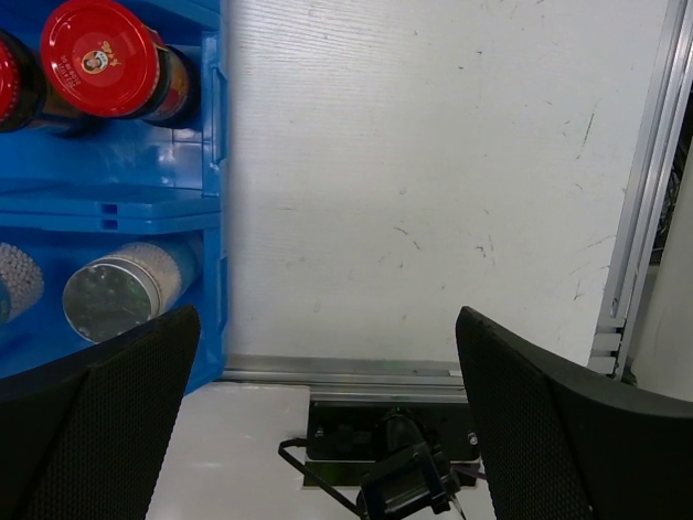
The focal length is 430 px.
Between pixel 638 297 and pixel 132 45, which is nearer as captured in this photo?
pixel 132 45

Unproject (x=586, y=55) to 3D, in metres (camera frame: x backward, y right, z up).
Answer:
(-0.409, 0.227, 0.193)

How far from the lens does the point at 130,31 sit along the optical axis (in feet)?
0.83

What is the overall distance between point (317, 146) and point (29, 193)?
0.774 feet

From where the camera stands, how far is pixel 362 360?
1.523ft

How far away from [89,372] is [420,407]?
43.3 cm

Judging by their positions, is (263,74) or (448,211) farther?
(448,211)

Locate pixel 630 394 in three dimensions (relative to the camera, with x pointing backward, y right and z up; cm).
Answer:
(-7.6, 5.0, -2.4)

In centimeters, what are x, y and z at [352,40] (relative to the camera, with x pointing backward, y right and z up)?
(-39.1, 0.5, 19.8)

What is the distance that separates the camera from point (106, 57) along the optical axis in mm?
256

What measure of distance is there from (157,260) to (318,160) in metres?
0.18

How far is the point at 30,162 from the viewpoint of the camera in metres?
0.39

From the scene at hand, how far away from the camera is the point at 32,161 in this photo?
39.1cm

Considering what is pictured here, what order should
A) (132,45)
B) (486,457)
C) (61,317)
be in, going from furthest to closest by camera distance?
(61,317) → (132,45) → (486,457)

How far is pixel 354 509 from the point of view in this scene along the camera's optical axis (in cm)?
41.4

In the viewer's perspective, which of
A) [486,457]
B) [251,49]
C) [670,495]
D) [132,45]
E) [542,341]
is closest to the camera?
[670,495]

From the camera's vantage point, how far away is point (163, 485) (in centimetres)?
47.6

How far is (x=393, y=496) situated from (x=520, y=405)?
295mm

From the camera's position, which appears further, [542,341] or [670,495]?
[542,341]

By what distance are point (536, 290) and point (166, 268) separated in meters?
0.37

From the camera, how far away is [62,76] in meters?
0.26

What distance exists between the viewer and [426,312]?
456mm
